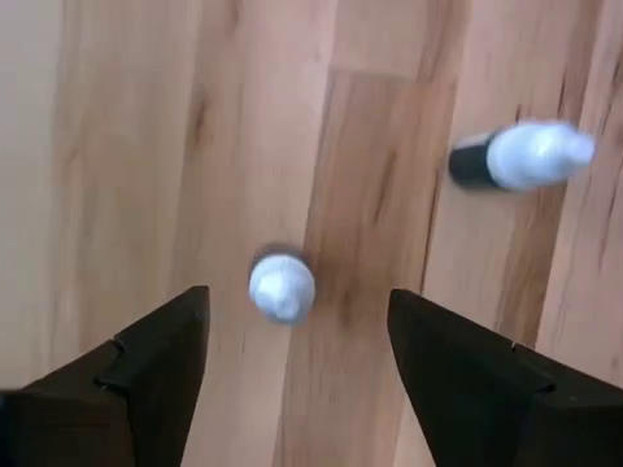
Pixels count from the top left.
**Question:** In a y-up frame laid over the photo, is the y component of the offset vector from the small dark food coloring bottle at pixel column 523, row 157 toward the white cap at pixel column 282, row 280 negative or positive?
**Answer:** negative

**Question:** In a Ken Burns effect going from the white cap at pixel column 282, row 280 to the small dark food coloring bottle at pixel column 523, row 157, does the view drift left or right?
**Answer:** right

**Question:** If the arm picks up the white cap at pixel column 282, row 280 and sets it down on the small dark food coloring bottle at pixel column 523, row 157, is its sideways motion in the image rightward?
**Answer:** yes

